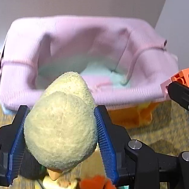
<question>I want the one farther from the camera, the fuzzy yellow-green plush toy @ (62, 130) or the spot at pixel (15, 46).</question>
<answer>spot at pixel (15, 46)</answer>
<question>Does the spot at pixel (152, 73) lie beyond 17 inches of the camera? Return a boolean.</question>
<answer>false</answer>
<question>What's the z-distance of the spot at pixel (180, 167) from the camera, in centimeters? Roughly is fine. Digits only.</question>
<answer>7</answer>
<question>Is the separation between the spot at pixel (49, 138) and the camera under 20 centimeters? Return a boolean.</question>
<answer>true</answer>
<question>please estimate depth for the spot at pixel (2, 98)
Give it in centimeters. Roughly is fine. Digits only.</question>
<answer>23</answer>
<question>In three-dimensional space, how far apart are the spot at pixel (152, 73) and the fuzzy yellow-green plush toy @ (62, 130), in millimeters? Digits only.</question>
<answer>269</answer>
